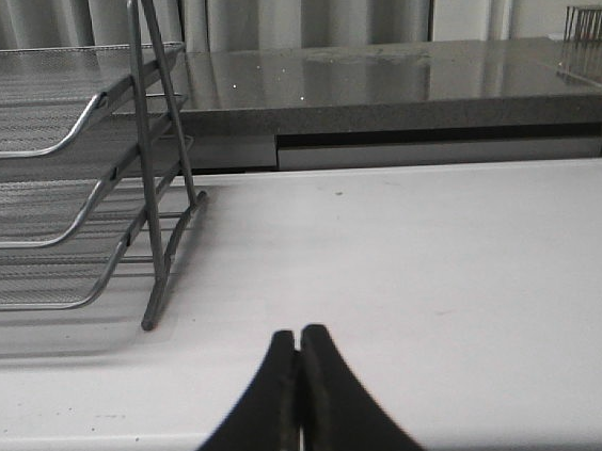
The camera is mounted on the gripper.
Find the distance between the spot at pixel 66,28 and the camera. Use a full sentence. Answer: The camera is separated from the spot at pixel 66,28 by 118.4 centimeters.
How far back from the lens is the spot at pixel 64,1? Use a full sentence. Answer: In camera coordinates, the spot at pixel 64,1 has a depth of 115.8 centimeters.
Can you tell how far the spot at pixel 170,231 is from the camera? Use a full sentence. Answer: From where the picture was taken, the spot at pixel 170,231 is about 57.2 centimeters away.
Tell me the distance from the viewpoint to the spot at pixel 460,348. Use a full sentence. Answer: The depth at the spot at pixel 460,348 is 40.1 centimeters.
Give me the difference in range between the spot at pixel 220,279 and the spot at pixel 129,95, the first being farther. Use a full sentence. Answer: Taking the spot at pixel 129,95 as the reference, the spot at pixel 220,279 is farther away by 7.1 centimeters.
Compute the depth of the spot at pixel 272,208 in camera coordinates. Use a full sentence. Answer: The camera sees the spot at pixel 272,208 at a depth of 64.5 centimeters.
Please give distance of the spot at pixel 460,348 from the spot at pixel 220,279. Use a full sentence. Answer: The distance of the spot at pixel 460,348 from the spot at pixel 220,279 is about 22.6 centimeters.
